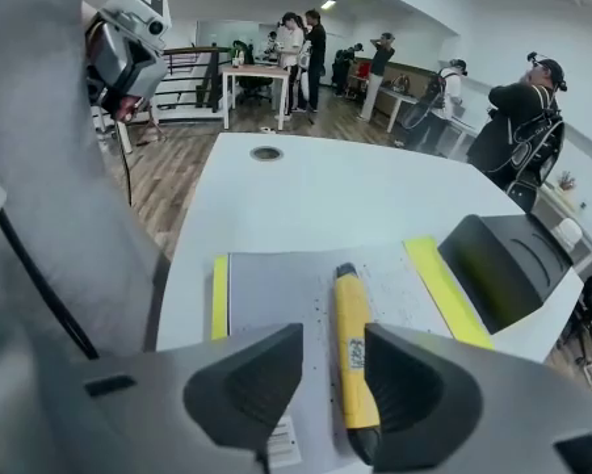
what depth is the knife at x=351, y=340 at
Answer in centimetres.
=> 14.7 cm
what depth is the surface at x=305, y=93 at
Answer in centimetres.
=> 233.1 cm
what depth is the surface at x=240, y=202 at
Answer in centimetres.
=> 27.7 cm
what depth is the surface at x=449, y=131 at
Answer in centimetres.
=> 218.9 cm
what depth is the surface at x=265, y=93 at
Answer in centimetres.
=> 317.5 cm
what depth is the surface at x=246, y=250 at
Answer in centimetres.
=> 23.0 cm
